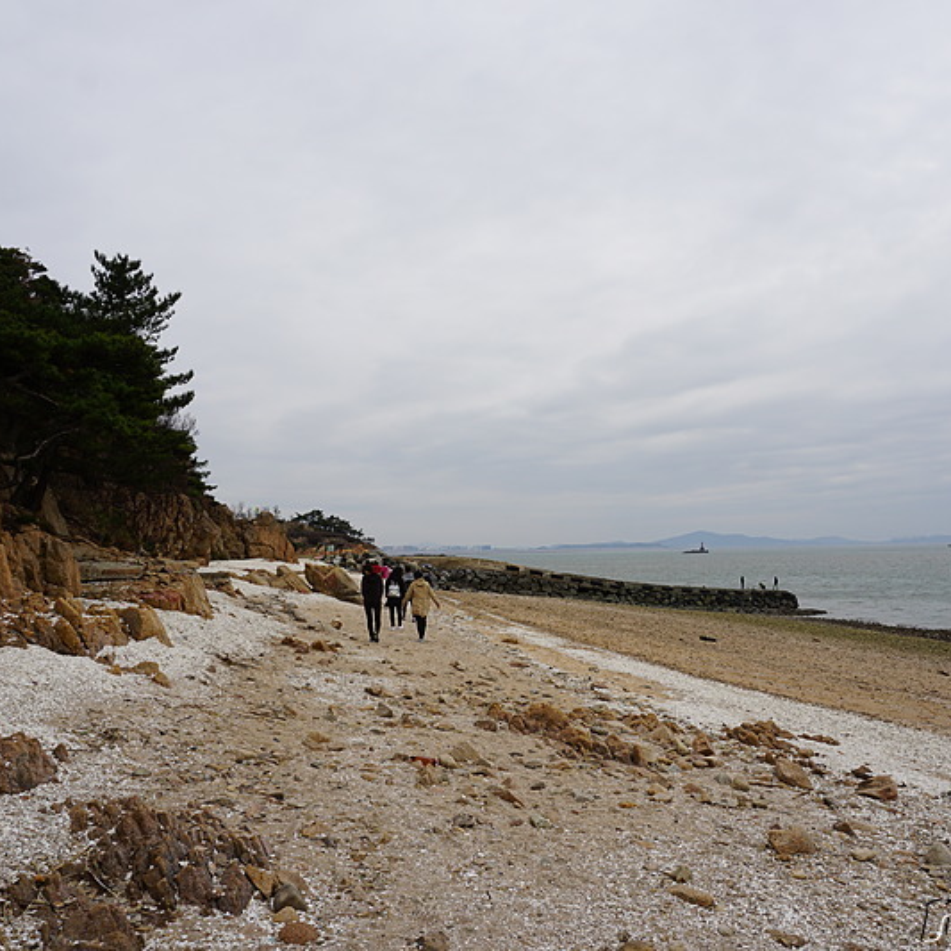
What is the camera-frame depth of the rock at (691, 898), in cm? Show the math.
Opposite edges: (668, 888), (716, 903)
Actual size parallel to the image plane: about 35.3 cm
Size in the image = sqrt((716 - 668)^2 + (903 - 888)^2) = 50 px
Focal length: about 730 px
Distance = focal length * actual size / size in the image = 730 * 35.3 / 50 = 515.4 cm
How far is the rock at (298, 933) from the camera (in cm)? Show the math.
Opposite edges: (278, 931), (319, 935)
Actual size parallel to the image plane: about 24.2 cm
Size in the image = sqrt((319 - 278)^2 + (935 - 931)^2) = 41 px
Distance = focal length * actual size / size in the image = 730 * 24.2 / 41 = 430.9 cm
